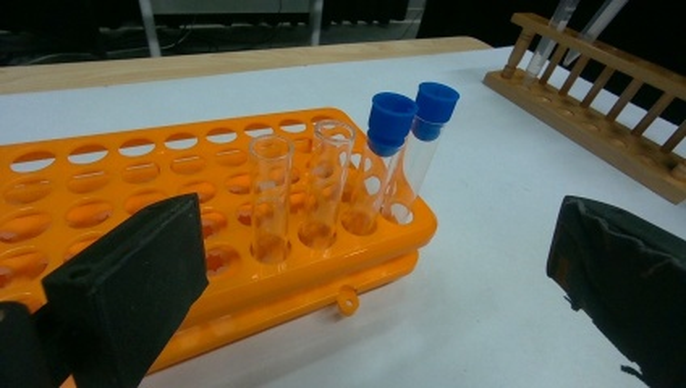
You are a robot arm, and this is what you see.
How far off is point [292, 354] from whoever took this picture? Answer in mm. Roughly 170 mm.
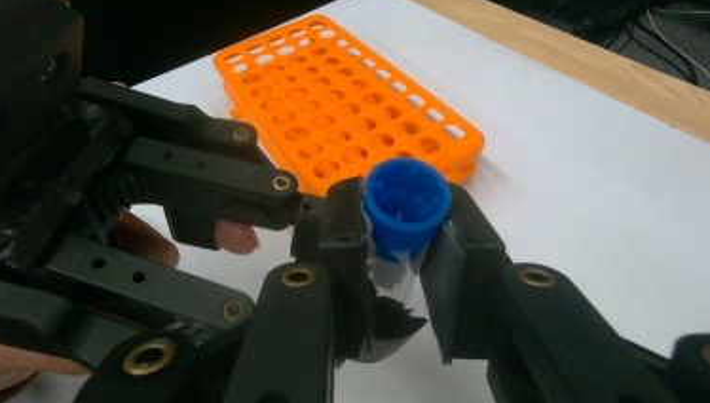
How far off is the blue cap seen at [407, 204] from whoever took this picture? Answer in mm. Roughly 102 mm.
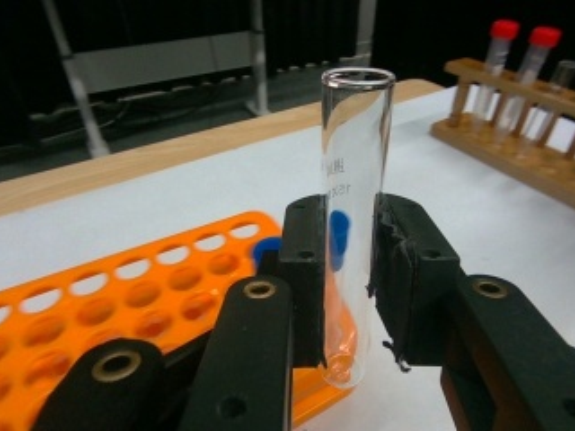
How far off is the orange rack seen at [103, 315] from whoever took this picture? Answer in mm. Roughly 199 mm.
